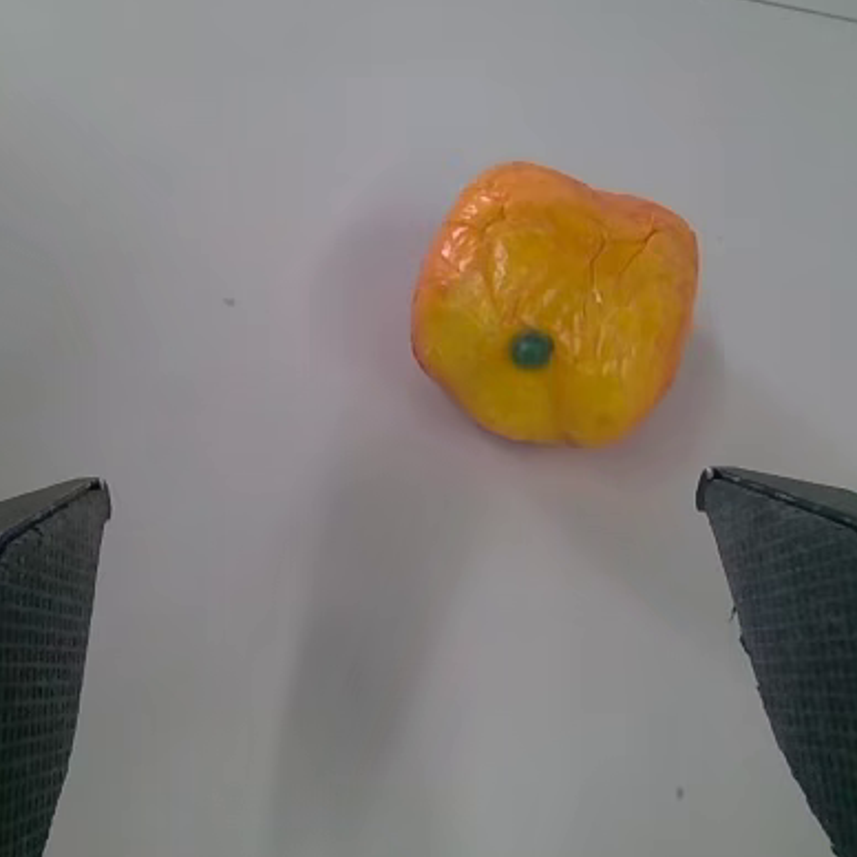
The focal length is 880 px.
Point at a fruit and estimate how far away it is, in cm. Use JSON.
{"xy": [553, 294], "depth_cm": 16.0}
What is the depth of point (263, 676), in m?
0.144
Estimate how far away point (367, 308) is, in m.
0.198
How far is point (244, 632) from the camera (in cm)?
14.8
